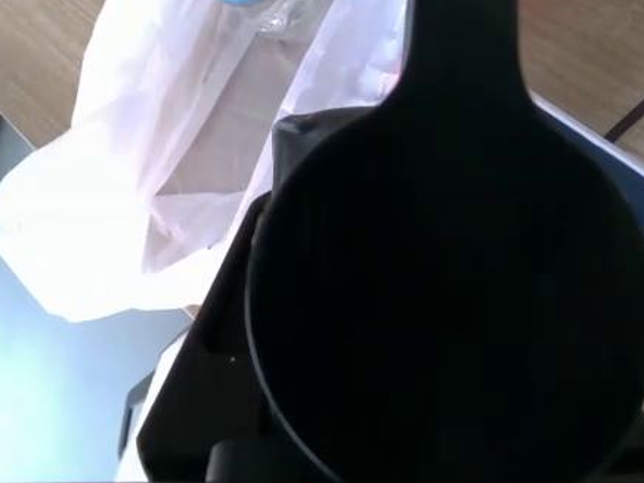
Prompt: Tell me the distance from the viewpoint to pixel (93, 436). Answer in centimeters.
Response: Approx. 125.7 centimetres

Prompt: Tell me the distance from the viewpoint to pixel (15, 86). Answer in centimeters.
Response: Approx. 38.9 centimetres

Prompt: Tell me the distance from the viewpoint to pixel (144, 333). Answer in centimeters.
Response: Approx. 120.3 centimetres

Prompt: Tell me the distance from the viewpoint to pixel (86, 186). Answer in centimeters.
Response: Approx. 24.9 centimetres

